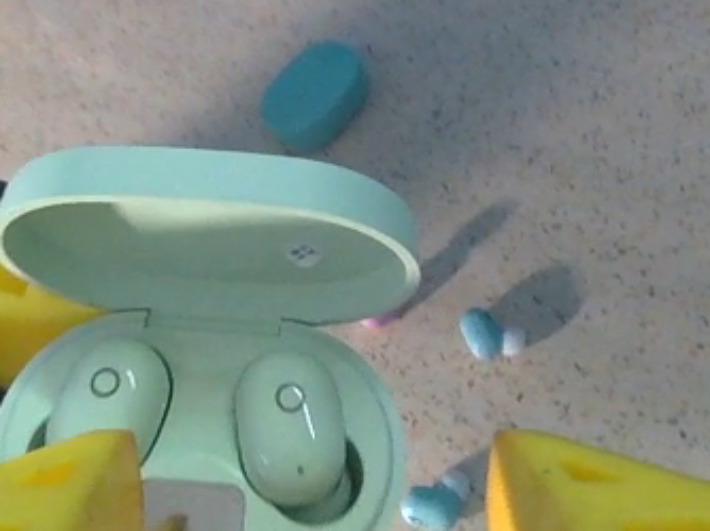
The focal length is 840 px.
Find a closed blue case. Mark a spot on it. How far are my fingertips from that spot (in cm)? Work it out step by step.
Where the fingertips would meet: pixel (313, 474), depth ≈ 9.3 cm
Closed blue case: pixel (315, 94), depth ≈ 41.4 cm
Ahead = object depth − fingertip depth = 41.4 − 9.3 = 32.1 cm
Right of the fingertips ≈ 0.6 cm
Down from the fingertips ≈ -7.0 cm
Distance = √(ahead² + right² + down²) = √(32.1² + 0.6² + (-7.0)²) = 32.9 cm
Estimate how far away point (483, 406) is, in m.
0.333
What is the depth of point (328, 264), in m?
0.121
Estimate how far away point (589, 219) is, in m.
0.361
